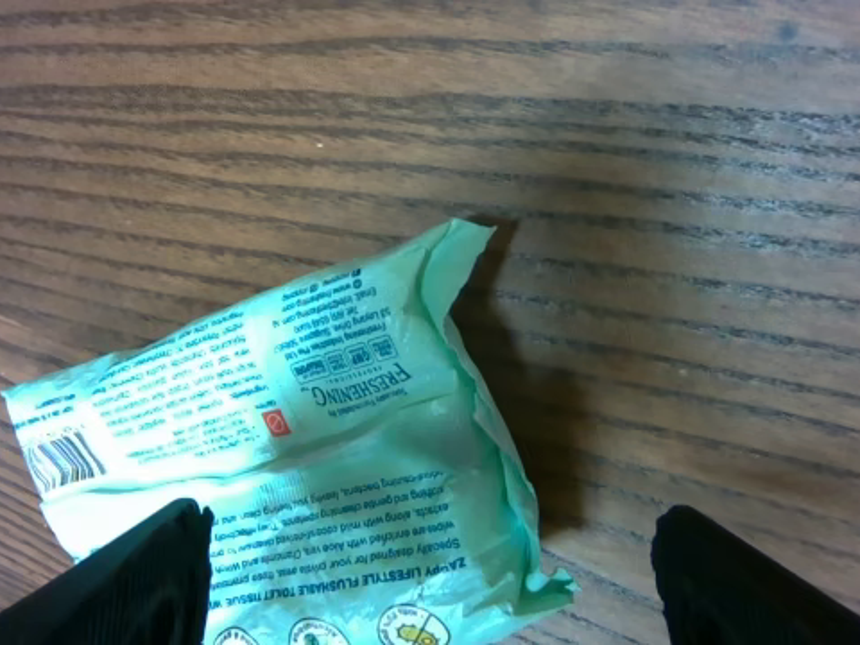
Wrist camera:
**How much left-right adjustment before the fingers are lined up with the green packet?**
To be in line with the green packet, the fingertips should slide 26 mm left.

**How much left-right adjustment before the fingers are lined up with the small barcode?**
To be in line with the small barcode, the fingertips should slide 80 mm left.

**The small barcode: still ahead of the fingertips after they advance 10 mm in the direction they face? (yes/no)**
yes

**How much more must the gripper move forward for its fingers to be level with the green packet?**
Projected onto the approach axis, the distance from the fingertips to the green packet comes to 16 mm.

